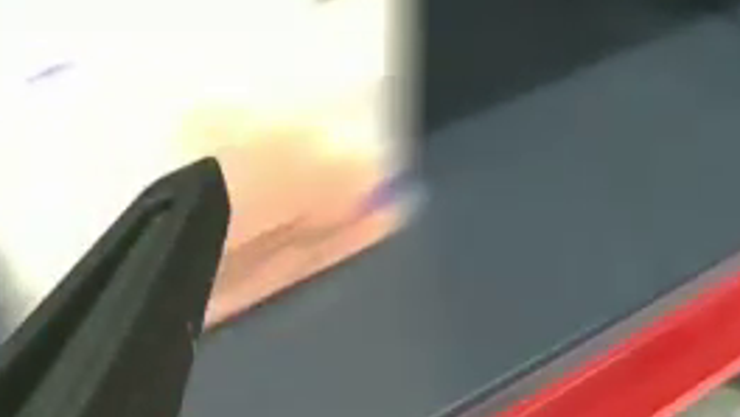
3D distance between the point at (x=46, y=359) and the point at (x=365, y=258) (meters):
0.279
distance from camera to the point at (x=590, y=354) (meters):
0.322
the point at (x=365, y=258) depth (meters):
0.380
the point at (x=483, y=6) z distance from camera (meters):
0.527
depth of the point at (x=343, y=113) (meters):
0.341
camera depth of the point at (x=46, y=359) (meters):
0.103
